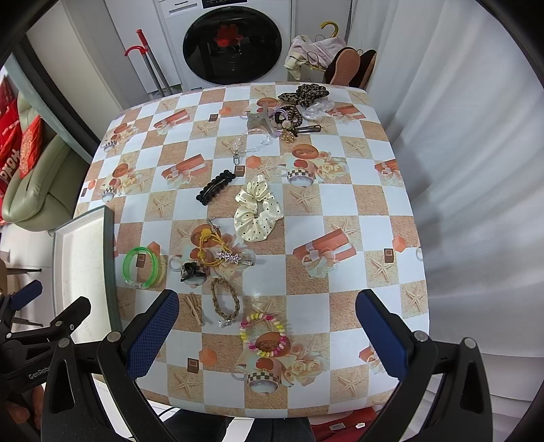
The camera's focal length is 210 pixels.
how wide the cream scrunchie is?
=> roughly 7.4 centimetres
Say the depth of the cream scrunchie.
=> roughly 33.0 centimetres
